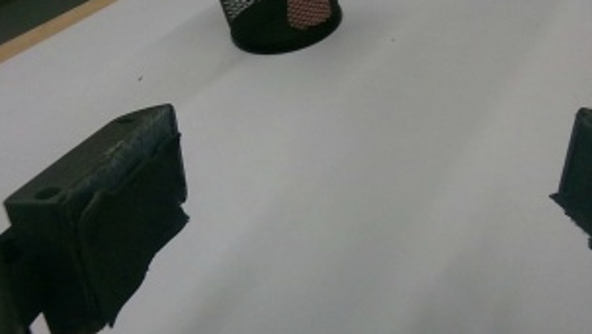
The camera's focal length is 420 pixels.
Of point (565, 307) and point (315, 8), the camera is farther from point (315, 8).
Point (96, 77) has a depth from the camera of 0.32 m.
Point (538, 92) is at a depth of 0.20 m.
